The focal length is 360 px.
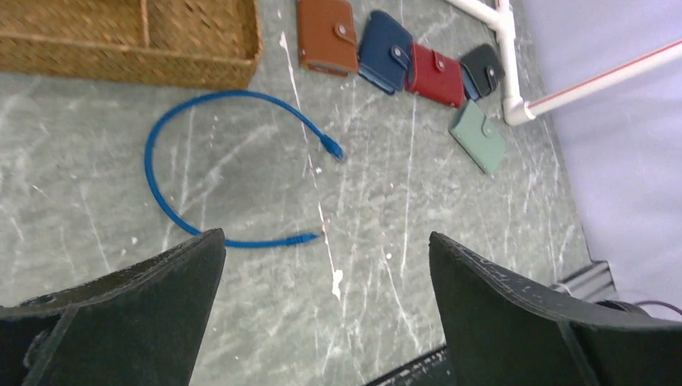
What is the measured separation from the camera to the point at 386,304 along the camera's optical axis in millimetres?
440

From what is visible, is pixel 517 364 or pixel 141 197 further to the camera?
pixel 141 197

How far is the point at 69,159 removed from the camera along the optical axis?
0.982 ft

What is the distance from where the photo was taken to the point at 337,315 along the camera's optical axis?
0.403 metres

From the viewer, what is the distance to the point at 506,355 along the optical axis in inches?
3.13

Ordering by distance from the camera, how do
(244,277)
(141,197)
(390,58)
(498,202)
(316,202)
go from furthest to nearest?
(498,202), (390,58), (316,202), (244,277), (141,197)

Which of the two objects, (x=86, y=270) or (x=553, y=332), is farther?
(x=86, y=270)

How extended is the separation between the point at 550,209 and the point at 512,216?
0.128 metres

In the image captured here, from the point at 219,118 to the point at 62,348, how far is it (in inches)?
13.35

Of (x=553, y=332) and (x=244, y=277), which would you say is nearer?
(x=553, y=332)

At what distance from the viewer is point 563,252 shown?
0.674m

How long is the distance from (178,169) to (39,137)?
109 millimetres

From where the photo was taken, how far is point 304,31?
1.416 ft

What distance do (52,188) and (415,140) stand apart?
16.63 inches

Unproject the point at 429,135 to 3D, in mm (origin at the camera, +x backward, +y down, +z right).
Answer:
(-537, -87, 133)

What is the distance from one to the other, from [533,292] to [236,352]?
1.057 feet

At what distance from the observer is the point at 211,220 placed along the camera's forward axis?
1.153ft

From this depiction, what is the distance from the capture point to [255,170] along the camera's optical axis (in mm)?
385

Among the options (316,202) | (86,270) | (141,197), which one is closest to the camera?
(86,270)

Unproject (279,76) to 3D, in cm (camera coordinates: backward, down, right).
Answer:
(-42.2, -13.8, -7.3)

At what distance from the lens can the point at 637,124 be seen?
0.676 metres

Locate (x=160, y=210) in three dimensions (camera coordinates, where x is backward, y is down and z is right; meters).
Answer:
(-0.328, 0.016, -0.168)

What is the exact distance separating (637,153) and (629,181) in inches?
2.20
